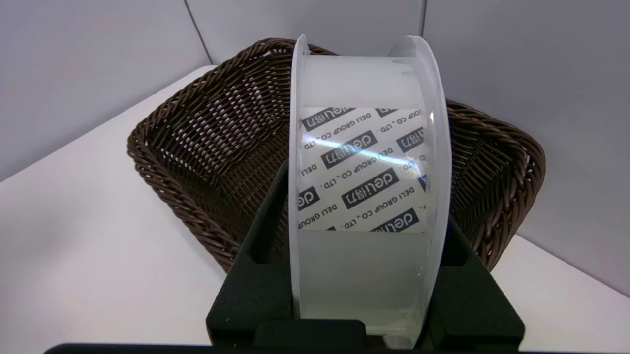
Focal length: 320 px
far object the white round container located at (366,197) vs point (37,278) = Point (37,278).
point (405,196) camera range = 70 mm.
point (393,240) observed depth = 70 mm.
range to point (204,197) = 278 mm.
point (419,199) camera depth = 70 mm.
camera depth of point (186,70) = 539 mm.
